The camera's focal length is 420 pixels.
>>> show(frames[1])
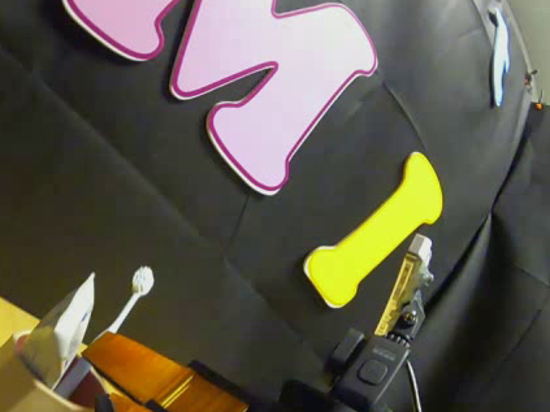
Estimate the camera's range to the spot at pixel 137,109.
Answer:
0.40 m.
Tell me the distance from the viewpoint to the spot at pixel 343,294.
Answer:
0.73 m.
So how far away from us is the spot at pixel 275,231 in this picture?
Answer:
0.58 m.
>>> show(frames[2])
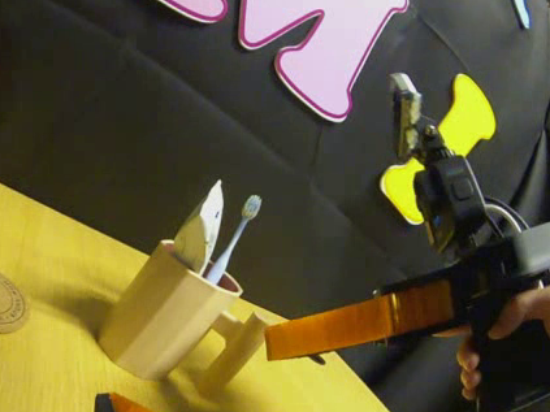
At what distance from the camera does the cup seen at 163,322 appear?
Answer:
0.27 m.
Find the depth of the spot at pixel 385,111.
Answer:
0.65 m.
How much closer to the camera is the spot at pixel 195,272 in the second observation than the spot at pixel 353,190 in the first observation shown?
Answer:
0.35 m.
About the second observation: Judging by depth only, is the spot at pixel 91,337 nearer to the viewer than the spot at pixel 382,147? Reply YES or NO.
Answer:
YES.
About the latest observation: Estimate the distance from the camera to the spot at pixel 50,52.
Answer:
0.40 m.
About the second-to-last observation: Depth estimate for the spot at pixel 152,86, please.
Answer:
0.40 m.
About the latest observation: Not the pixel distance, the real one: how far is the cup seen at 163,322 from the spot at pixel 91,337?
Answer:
0.06 m.
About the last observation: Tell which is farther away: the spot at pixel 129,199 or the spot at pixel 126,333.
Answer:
The spot at pixel 129,199.
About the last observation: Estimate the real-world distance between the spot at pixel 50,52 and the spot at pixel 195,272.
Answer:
0.34 m.
